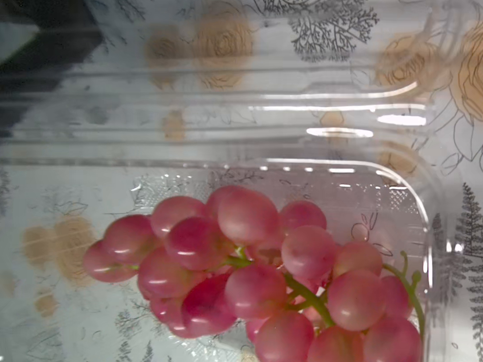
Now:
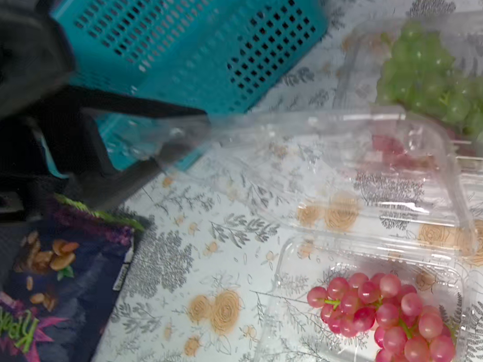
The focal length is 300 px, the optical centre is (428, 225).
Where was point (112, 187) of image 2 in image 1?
out of view
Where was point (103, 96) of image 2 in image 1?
moved
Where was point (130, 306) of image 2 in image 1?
out of view
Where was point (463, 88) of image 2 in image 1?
out of view
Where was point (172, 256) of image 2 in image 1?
out of view
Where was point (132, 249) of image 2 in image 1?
out of view
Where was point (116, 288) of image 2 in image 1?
out of view
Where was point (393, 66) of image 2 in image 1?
out of view
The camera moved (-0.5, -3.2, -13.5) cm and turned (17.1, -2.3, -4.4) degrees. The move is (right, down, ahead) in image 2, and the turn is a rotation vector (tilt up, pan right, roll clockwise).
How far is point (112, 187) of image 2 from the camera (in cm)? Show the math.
Same point in image 1: out of view, so can't triangulate
Depth by eye ≈ 17.1 cm
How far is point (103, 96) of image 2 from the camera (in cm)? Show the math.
Same point in image 1: it moved, so can't triangulate
Depth by eye ≈ 16.8 cm
